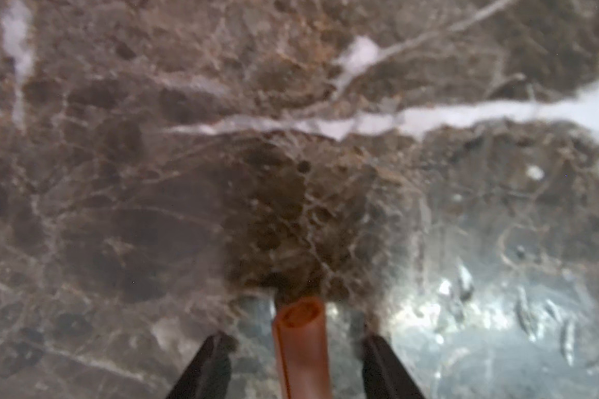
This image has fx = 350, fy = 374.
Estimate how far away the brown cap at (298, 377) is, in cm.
9.5
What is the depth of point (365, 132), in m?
0.081
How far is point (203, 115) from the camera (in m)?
0.082
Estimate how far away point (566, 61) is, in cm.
7.4
